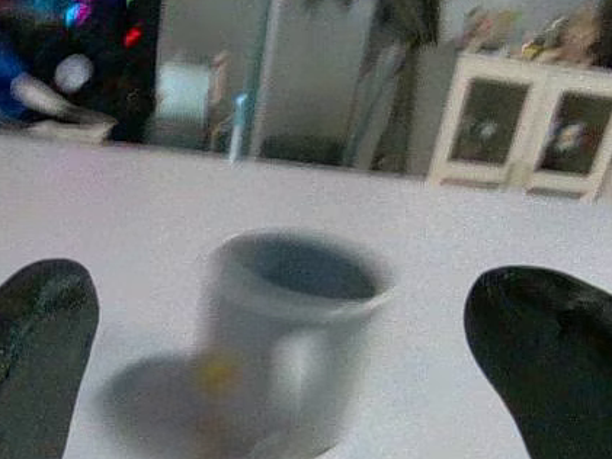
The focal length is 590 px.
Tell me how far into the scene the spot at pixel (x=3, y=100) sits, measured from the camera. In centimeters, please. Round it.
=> About 82 cm
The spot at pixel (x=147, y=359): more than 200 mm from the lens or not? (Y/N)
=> Y
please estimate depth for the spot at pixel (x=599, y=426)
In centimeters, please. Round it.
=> About 8 cm
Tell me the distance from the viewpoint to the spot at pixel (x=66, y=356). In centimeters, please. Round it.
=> About 8 cm
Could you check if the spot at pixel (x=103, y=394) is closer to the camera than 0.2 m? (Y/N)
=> N
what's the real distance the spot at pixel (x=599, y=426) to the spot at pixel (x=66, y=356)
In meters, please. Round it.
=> About 0.07 m
